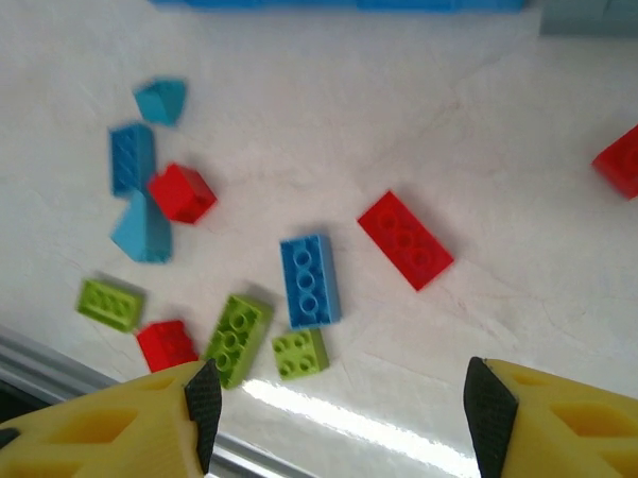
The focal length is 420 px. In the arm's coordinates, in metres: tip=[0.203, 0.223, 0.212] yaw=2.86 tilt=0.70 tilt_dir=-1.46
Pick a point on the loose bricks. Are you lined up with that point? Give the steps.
Loose bricks: pixel (309, 278)
Spot straight below the gripper: (433, 326)
Gap right in the image ≈ -0.083 m
Gap up in the image ≈ 0.034 m
Image right, in the arm's axes = (cos(yaw), sin(yaw)) = (cos(2.86), sin(2.86)) = (-0.961, 0.278)
Image up, in the arm's axes = (-sin(yaw), cos(yaw)) = (-0.278, -0.961)
Move = gap right × image right + gap up × image up = -0.083 × (-0.961, 0.278) + 0.034 × (-0.278, -0.961) = (0.070, -0.056) m
New position = tip + move = (0.203, 0.223) + (0.070, -0.056) = (0.273, 0.167) m
Distance to move = √(0.070² + (-0.056)²) = 0.090 m
Lined up (within 0.02 m)? 0.090 ≥ 0.02, so no
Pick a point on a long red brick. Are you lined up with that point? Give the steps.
Long red brick: pixel (403, 238)
Spot straight below the gripper: (433, 326)
Gap right in the image ≈ -0.014 m
Gap up in the image ≈ 0.058 m
Image right, in the arm's axes = (cos(yaw), sin(yaw)) = (cos(2.86), sin(2.86)) = (-0.961, 0.278)
Image up, in the arm's axes = (-sin(yaw), cos(yaw)) = (-0.278, -0.961)
Move = gap right × image right + gap up × image up = -0.014 × (-0.961, 0.278) + 0.058 × (-0.278, -0.961) = (-0.003, -0.060) m
New position = tip + move = (0.203, 0.223) + (-0.003, -0.060) = (0.200, 0.163) m
Distance to move = √((-0.003)² + (-0.060)²) = 0.060 m
Lined up (within 0.02 m)? 0.060 ≥ 0.02, so no
